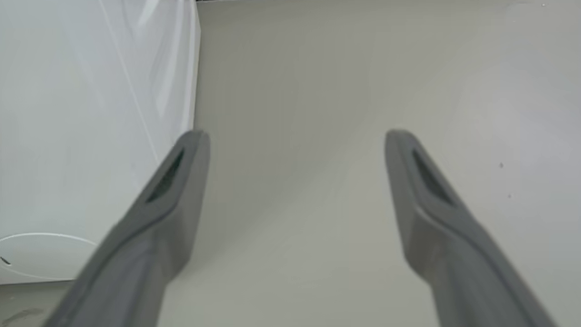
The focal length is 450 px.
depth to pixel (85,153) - 33.5 cm
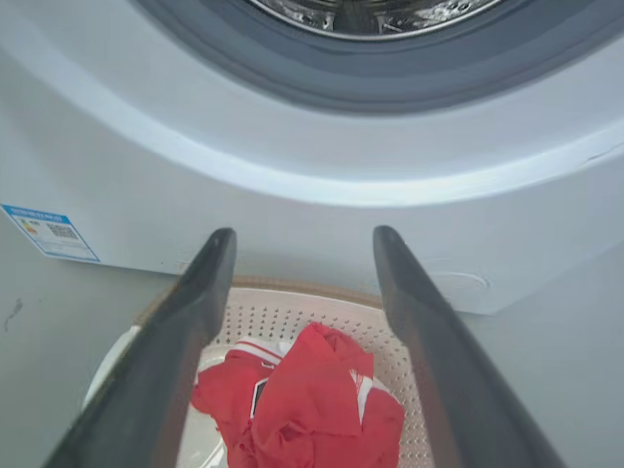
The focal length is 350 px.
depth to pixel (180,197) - 31.6 cm
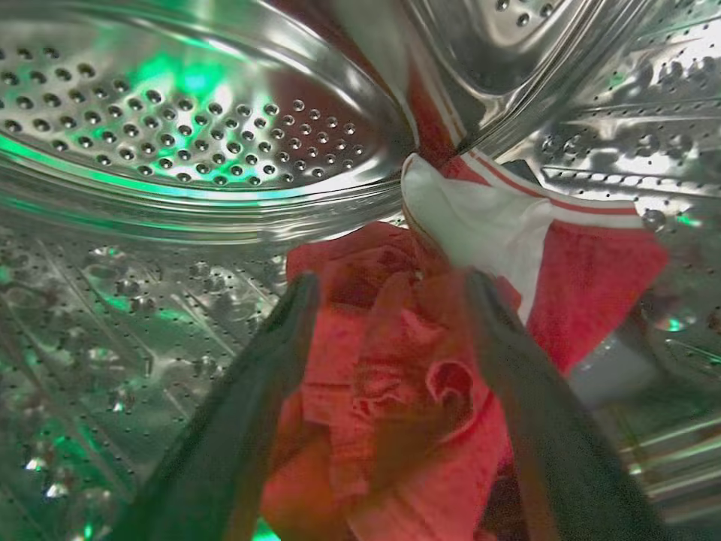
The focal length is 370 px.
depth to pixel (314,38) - 26.5 cm
